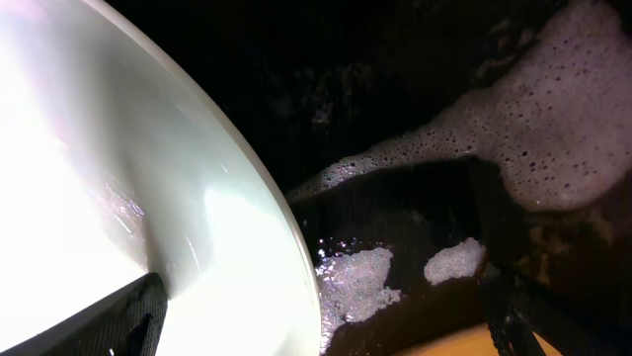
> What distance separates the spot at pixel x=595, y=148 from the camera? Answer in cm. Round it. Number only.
8
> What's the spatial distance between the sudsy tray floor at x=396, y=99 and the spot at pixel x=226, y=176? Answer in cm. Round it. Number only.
4
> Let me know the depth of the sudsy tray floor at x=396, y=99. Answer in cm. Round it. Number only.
8
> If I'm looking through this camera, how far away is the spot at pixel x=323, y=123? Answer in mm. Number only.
78
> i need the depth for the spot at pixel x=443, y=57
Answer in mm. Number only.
72
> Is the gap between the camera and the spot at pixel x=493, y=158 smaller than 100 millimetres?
yes
